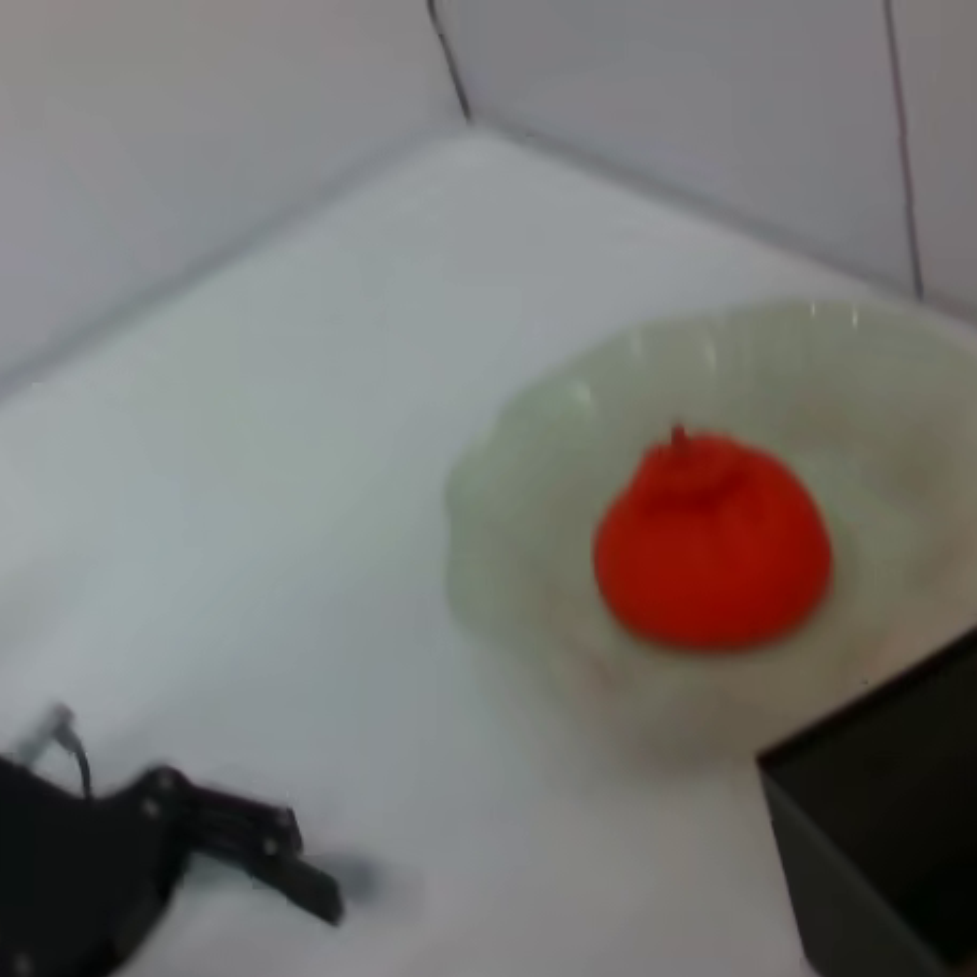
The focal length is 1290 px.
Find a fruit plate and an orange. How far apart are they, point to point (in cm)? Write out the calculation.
Fruit plate: pixel (535, 503), depth: about 54.6 cm
Orange: pixel (706, 548), depth: about 47.1 cm
Gap across the image: about 5.3 cm
Depth gap = 54.6 - 47.1 = 7.5 cm
Total distance = sqrt(gap across the image^2 + depth gap^2) = sqrt(5.3^2 + 7.5^2) = 9.2 cm
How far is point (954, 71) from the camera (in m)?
0.497
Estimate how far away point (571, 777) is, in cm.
48.0
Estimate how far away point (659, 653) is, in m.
0.499
